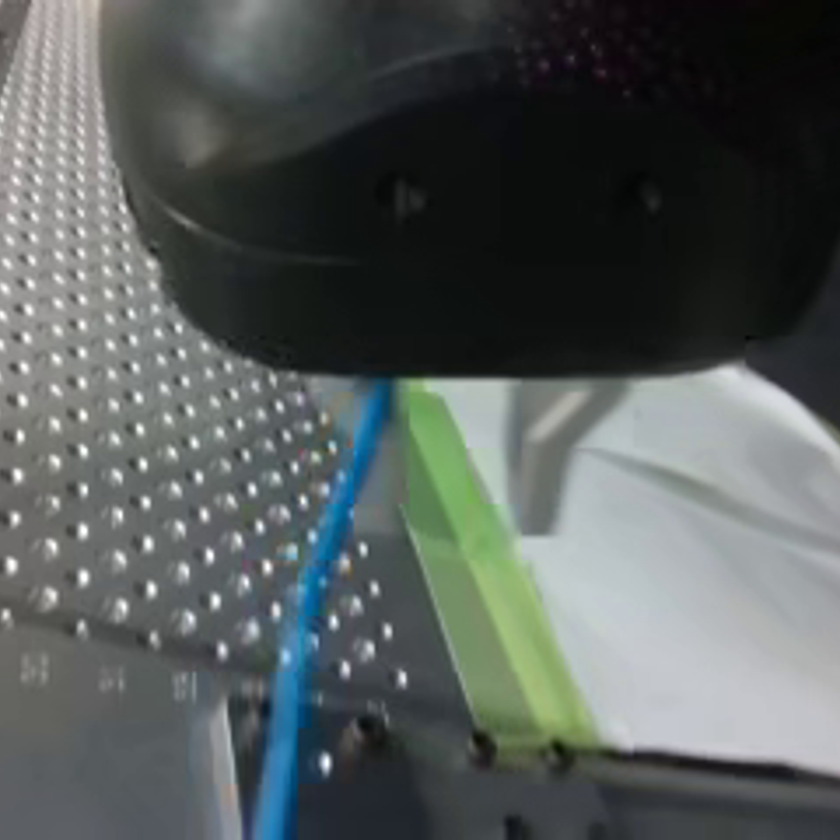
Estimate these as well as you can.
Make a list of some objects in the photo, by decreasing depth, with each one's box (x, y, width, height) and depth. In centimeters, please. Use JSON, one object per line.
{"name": "metal bracket", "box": [508, 378, 122, 158], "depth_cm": 54.3}
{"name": "green tape strip", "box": [399, 385, 199, 361], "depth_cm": 36.0}

